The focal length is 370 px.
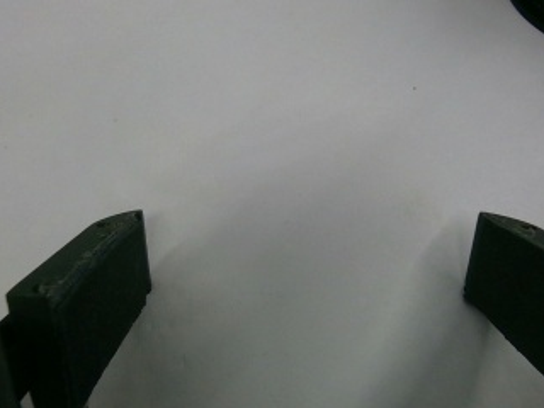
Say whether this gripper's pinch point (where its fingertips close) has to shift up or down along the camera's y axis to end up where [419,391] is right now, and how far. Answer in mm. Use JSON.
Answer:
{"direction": "down", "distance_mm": 41}

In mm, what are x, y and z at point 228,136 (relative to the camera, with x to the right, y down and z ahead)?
(-15, -24, 130)

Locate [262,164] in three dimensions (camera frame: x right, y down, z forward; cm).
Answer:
(-0.3, -1.3, 12.5)

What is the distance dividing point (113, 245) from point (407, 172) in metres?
0.093

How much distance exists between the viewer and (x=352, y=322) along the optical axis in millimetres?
102

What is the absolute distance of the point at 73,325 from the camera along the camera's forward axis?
0.201 feet

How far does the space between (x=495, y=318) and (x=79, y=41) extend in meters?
0.174

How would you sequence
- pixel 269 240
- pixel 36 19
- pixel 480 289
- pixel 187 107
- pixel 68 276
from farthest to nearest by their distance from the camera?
pixel 36 19, pixel 187 107, pixel 269 240, pixel 480 289, pixel 68 276

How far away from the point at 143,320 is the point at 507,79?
15.4 centimetres

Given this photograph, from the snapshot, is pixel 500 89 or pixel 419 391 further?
pixel 500 89

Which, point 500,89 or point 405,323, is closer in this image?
point 405,323

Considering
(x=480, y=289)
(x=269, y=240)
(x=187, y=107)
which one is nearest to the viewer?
(x=480, y=289)

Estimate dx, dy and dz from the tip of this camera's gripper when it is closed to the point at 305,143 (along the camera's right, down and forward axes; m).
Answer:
(0.001, -0.028, 0.014)

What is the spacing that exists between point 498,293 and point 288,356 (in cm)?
5.3

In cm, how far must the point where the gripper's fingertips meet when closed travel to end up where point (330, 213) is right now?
1.0

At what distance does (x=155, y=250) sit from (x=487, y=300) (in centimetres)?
9.0

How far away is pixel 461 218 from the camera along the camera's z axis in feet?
0.377

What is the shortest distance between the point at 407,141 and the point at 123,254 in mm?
98

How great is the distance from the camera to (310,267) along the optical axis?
10.9 cm

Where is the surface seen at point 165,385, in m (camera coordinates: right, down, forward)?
(-0.028, 0.047, 0.096)

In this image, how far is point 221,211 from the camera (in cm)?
11.7

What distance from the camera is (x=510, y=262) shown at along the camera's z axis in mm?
76

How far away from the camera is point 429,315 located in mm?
102

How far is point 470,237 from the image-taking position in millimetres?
112

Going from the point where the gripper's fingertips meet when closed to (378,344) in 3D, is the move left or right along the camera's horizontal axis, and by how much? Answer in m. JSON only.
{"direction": "right", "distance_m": 0.018}

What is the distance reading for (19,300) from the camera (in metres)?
0.057
